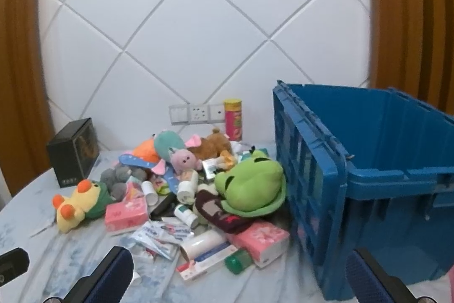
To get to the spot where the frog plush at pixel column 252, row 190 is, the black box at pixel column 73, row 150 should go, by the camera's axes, 60.5cm right, 11.3cm down and 25.2cm back.
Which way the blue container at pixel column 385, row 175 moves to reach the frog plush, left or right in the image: left.
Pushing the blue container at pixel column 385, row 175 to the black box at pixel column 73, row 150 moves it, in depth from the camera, farther
